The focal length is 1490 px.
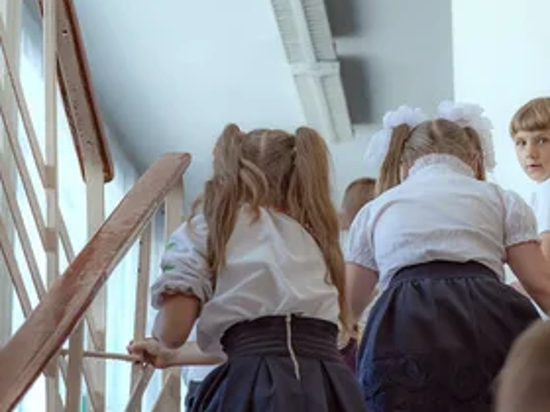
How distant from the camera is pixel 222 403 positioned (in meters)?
2.63

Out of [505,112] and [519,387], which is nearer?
[519,387]

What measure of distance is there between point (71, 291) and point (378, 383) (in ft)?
2.74

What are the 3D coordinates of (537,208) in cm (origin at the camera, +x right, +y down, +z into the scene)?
(66, 1, 375)

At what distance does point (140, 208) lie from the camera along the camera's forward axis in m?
2.78

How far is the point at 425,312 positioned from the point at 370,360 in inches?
6.0

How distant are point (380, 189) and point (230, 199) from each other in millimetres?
709

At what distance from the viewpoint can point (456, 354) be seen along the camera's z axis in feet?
9.77

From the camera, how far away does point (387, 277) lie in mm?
3182

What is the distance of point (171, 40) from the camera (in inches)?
309

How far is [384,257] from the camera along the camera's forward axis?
3.18m

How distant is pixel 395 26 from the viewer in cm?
759

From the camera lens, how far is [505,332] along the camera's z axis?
303 cm

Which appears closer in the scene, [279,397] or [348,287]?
[279,397]

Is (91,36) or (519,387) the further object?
(91,36)

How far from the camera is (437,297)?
9.98 feet

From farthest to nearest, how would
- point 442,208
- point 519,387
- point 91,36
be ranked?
point 91,36, point 442,208, point 519,387

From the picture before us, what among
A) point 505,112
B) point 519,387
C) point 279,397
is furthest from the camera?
point 505,112

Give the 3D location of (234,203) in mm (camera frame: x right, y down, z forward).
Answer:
(-76, -6, 2806)

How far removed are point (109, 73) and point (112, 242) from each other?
5.72 m

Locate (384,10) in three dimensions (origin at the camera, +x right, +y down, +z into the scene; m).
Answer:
(0.54, -0.97, 7.39)

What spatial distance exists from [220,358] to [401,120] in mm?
862

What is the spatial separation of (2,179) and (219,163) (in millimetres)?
408
